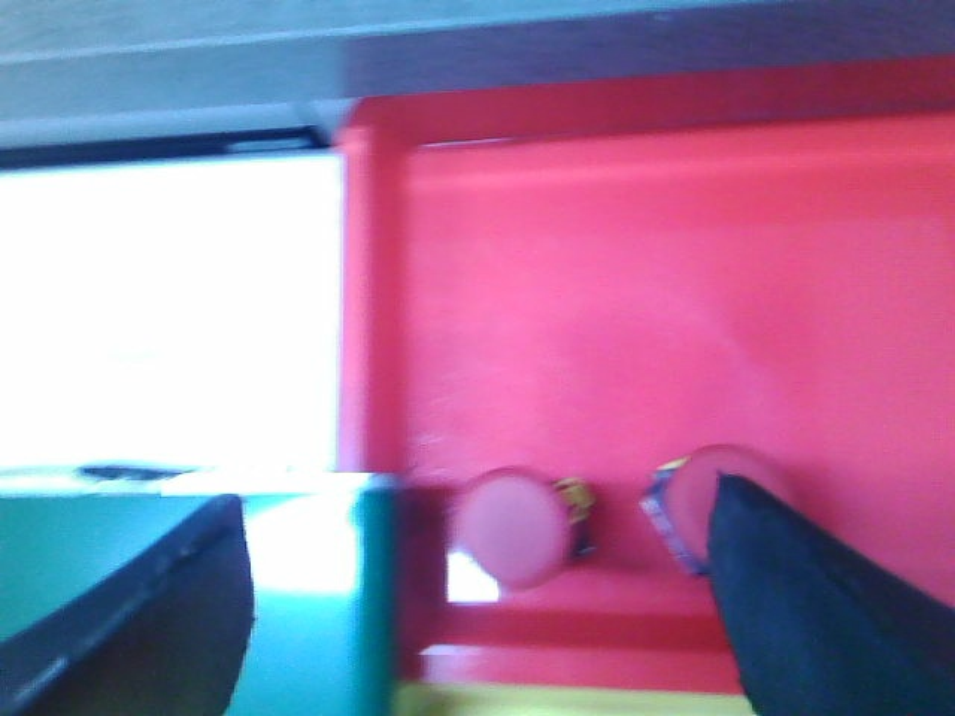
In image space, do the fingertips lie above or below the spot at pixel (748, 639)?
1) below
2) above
2)
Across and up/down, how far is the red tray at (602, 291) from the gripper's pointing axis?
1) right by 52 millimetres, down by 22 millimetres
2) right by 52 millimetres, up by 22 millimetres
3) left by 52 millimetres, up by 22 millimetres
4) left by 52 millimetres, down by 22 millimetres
1)
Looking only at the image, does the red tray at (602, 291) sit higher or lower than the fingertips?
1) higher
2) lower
1)
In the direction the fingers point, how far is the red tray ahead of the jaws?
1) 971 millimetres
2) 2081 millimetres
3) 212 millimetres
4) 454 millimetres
3)
